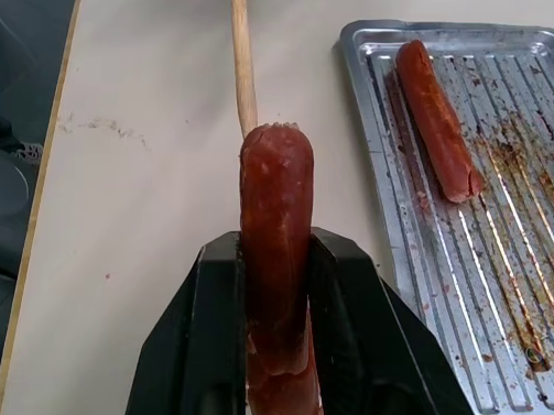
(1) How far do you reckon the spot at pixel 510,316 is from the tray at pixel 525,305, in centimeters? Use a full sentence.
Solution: Measured in 3D, the distance from the spot at pixel 510,316 to the tray at pixel 525,305 is 0.9 cm.
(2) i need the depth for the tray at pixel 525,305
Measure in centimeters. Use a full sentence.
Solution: The z-distance from the camera to the tray at pixel 525,305 is 18.9 cm.
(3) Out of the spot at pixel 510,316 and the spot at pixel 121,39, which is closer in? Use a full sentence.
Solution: Weighing the spot at pixel 510,316 against the spot at pixel 121,39 for camera distance, the nearer is the spot at pixel 510,316.
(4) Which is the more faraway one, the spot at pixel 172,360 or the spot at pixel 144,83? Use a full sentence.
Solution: Between the spot at pixel 172,360 and the spot at pixel 144,83, the greater distance from the camera belongs to the spot at pixel 144,83.
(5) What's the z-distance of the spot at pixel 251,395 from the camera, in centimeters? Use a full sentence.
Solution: Relative to the camera, the spot at pixel 251,395 sits at a depth of 9.6 cm.
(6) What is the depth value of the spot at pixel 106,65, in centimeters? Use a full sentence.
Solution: The spot at pixel 106,65 is at a depth of 24.6 cm.
